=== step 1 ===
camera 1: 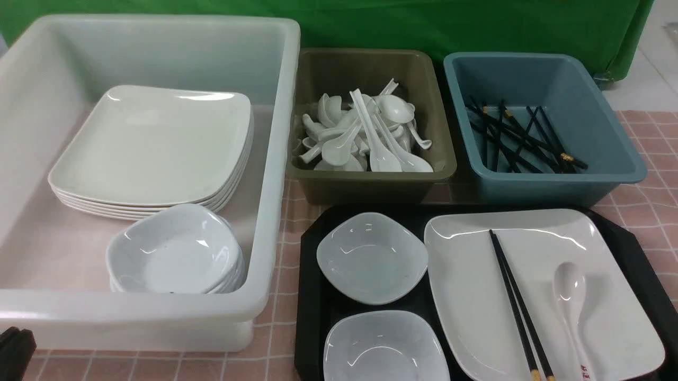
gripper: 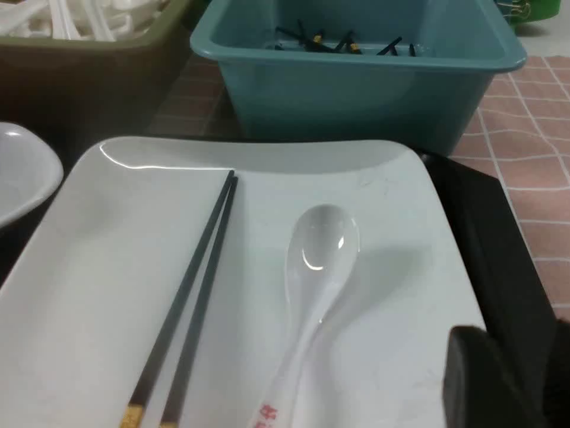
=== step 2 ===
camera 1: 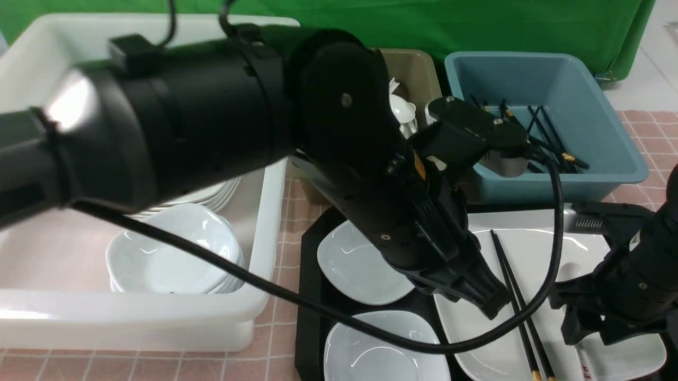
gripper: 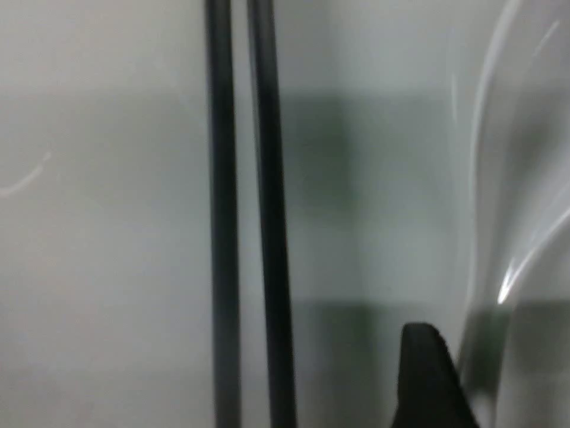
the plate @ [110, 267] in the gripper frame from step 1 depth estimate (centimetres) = 31
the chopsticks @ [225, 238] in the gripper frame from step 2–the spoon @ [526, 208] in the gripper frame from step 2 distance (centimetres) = 7
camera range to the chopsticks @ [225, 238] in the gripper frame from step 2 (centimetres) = 13
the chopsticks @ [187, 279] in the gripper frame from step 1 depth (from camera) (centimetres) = 30
